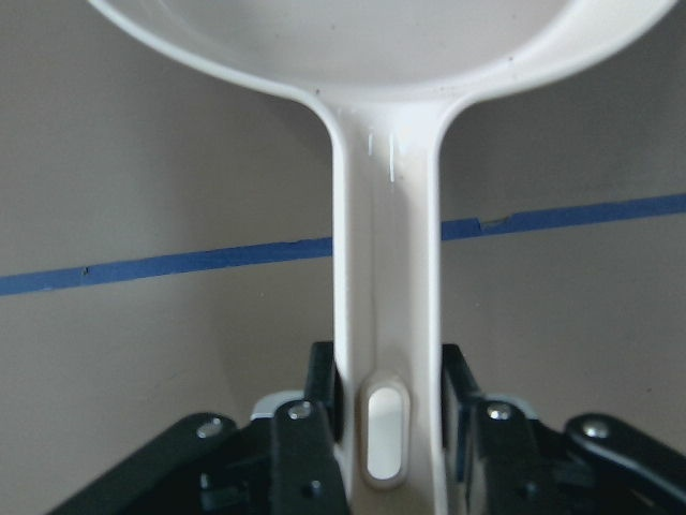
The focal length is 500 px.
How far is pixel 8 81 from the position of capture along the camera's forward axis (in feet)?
0.707

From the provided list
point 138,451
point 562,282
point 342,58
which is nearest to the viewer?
point 138,451

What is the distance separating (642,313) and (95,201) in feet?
0.922

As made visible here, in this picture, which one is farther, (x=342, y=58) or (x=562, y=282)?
(x=562, y=282)

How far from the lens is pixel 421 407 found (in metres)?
0.143

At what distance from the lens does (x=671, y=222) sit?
252 mm

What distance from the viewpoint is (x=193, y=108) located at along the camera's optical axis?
0.223 meters

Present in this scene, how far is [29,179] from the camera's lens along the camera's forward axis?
0.226m

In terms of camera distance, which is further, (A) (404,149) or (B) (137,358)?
(B) (137,358)

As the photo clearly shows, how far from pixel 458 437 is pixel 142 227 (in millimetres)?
179

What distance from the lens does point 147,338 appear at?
248 millimetres

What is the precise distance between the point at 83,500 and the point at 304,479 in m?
0.037

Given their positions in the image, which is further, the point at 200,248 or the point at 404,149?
the point at 200,248

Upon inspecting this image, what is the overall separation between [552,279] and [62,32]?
256mm

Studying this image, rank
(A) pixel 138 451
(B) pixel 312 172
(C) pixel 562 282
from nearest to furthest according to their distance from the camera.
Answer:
1. (A) pixel 138 451
2. (B) pixel 312 172
3. (C) pixel 562 282

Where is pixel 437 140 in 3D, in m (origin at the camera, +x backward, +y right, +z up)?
(-0.145, 0.026, 0.034)

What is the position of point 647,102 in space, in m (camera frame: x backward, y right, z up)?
(-0.238, 0.145, 0.074)

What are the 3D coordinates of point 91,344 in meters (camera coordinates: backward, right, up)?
(-0.246, -0.127, -0.044)

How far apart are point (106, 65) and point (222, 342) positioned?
13.8 cm

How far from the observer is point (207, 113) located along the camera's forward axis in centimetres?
22.4

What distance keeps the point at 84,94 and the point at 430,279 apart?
0.178 metres

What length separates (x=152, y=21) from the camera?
0.552ft

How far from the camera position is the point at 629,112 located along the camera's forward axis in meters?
0.238
